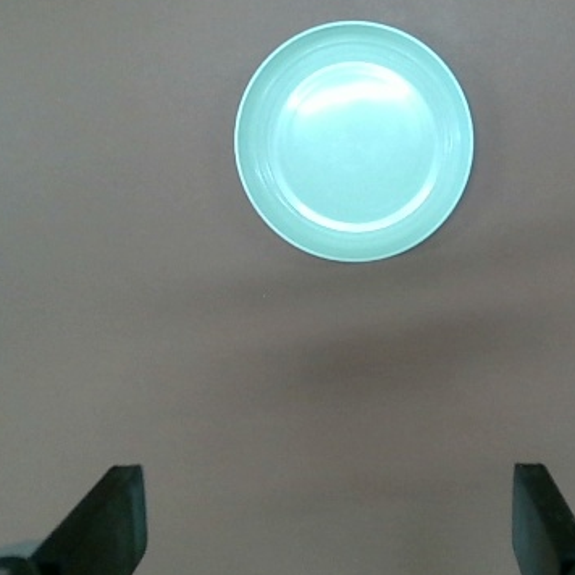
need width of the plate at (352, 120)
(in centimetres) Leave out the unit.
19.6
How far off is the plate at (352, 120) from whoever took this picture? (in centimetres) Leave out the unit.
53.1
